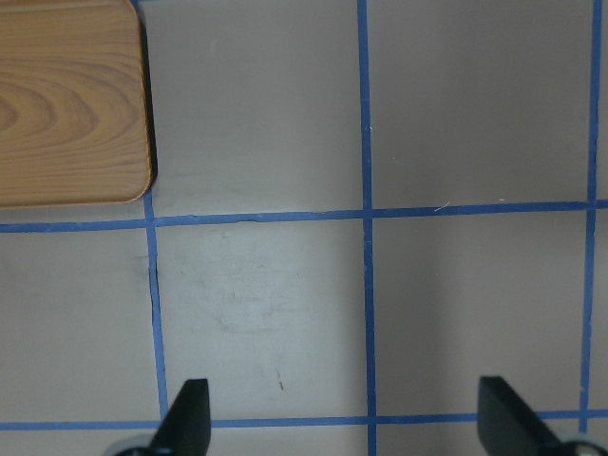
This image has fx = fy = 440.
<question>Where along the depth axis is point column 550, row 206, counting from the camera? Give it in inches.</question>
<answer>~18.6 in</answer>
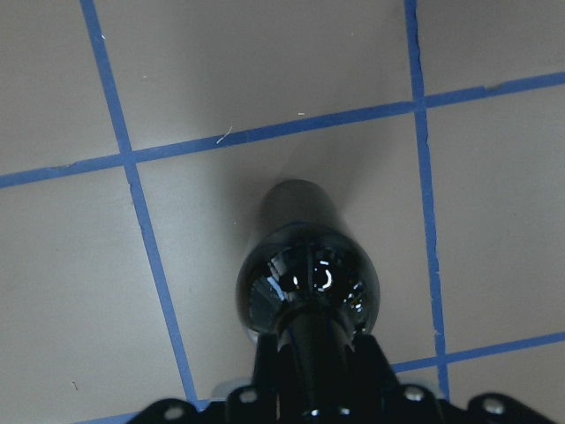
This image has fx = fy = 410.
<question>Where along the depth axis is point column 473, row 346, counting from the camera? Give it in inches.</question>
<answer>~15.2 in</answer>
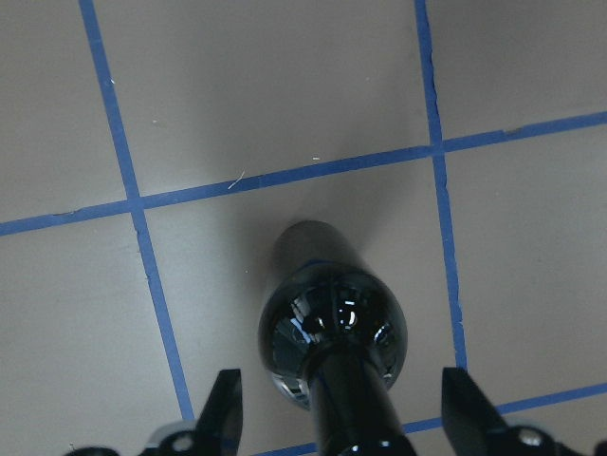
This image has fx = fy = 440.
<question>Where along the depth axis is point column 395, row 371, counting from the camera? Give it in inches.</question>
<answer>~8.0 in</answer>
